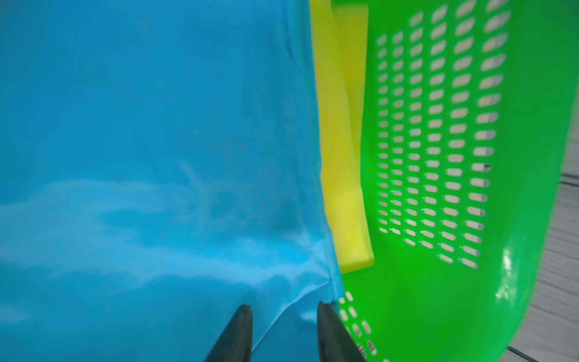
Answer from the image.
lateral and vertical fingertip move to the green basket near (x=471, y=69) (centimetres; count left and down as positive):
-8.6, -9.3
forward reach from the fingertips to the green basket (centimetres):
4.7
